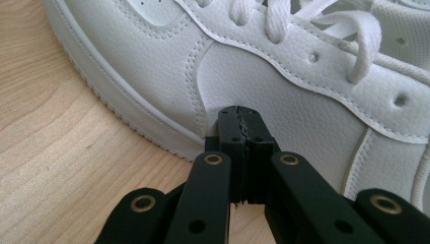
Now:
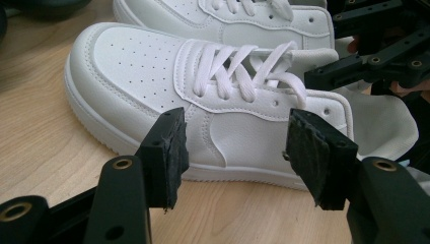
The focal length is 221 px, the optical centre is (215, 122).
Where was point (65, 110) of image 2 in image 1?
[48, 51]
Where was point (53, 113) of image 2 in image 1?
[30, 53]
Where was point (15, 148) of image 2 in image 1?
out of view
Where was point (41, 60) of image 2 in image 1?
out of view
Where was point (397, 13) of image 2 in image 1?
out of view
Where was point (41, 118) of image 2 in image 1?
[12, 58]
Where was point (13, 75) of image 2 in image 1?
out of view
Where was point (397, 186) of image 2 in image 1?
on the gripper
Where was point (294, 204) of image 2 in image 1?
hidden
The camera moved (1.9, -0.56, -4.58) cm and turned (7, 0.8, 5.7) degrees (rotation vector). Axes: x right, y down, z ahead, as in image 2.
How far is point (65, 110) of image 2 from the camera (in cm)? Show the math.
In image 1: (48, 51)
Lens distortion: small
With the camera's turn undone = (48, 51) rotated by (-7, -0.8, -5.7) degrees = (43, 96)
Parallax in x = 43 − 65 = -22 px
Pixels from centre = 43 − 215 = -172 px
Depth = (focal length × move right − pixels from centre × move ahead) / parallax = (221 × 1.9 − (-172) × (-4.58)) / (-22) = (419.9 − 787.76) / (-22) = -367.86 / (-22) = 16.7 cm
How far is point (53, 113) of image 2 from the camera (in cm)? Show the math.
In image 1: (30, 53)
Lens distortion: small
With the camera's turn undone = (30, 53) rotated by (-7, -0.8, -5.7) degrees = (25, 99)
Parallax in x = 25 − 53 = -28 px
Pixels from centre = 25 − 215 = -190 px
Depth = (focal length × move right − pixels from centre × move ahead) / parallax = (221 × 1.9 − (-190) × (-4.58)) / (-28) = (419.9 − 870.2) / (-28) = -450.3 / (-28) = 16.1 cm
